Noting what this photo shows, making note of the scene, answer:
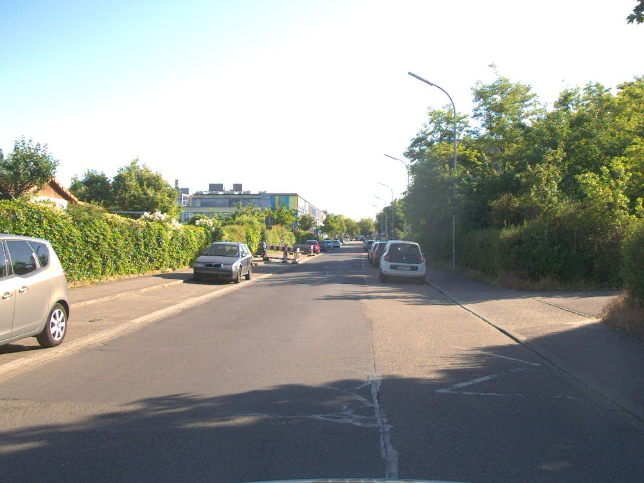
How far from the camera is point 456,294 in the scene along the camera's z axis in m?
19.9

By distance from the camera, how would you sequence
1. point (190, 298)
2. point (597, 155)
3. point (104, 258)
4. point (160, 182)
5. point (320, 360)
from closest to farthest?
point (320, 360) < point (190, 298) < point (104, 258) < point (597, 155) < point (160, 182)

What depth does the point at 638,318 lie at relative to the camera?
10.4m

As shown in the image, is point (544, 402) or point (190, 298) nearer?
point (544, 402)

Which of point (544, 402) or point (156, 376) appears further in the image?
point (156, 376)

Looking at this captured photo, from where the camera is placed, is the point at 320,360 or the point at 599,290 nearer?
the point at 320,360

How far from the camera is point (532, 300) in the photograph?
1712 cm

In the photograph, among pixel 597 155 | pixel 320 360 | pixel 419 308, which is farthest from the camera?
pixel 597 155

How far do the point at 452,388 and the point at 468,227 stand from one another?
78.3ft

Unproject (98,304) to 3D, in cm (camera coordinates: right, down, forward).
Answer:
(-511, 138, 1493)

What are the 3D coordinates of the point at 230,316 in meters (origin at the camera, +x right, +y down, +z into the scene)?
(-1.82, 1.43, 13.01)

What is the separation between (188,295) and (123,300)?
93.9 inches

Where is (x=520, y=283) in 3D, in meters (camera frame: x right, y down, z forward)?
(6.09, 1.22, 19.85)

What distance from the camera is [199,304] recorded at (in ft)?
52.5

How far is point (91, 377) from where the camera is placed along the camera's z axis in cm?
678

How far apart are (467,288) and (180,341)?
13853 mm

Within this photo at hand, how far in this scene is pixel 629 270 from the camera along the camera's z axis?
10948 mm

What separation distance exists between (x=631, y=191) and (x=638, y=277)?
1480 cm

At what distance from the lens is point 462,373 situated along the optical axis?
7.50m

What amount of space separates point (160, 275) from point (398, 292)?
9.19 metres

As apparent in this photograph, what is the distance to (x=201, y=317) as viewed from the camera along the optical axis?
12.9 metres

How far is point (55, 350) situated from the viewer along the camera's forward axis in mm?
9020

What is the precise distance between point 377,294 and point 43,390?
44.4 feet
